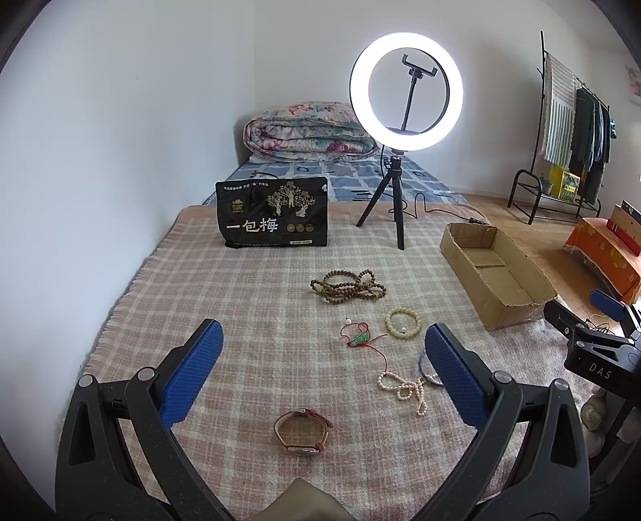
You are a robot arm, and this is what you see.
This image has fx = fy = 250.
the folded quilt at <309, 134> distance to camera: 1.169 m
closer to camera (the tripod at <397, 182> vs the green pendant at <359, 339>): the green pendant
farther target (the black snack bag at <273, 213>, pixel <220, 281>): the black snack bag at <273, 213>
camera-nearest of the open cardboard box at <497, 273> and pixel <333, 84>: the open cardboard box at <497, 273>
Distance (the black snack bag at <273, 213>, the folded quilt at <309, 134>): 0.848 m
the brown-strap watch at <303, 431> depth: 0.224 m
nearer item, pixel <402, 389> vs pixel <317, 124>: pixel <402, 389>
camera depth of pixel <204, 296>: 0.393 m
